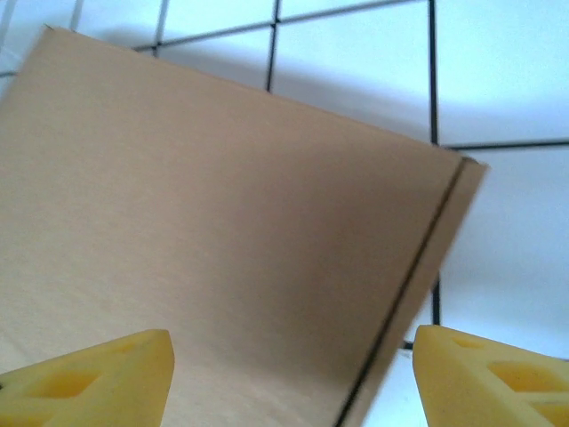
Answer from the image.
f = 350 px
Before approaching the cardboard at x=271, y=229, how far must I move horizontally and vertically to be lined up in centimeters?
0.8 to the left and 0.0 up
How far does the hand have to reach forward to get level with the cardboard in centimeters? Digits only.
6.5
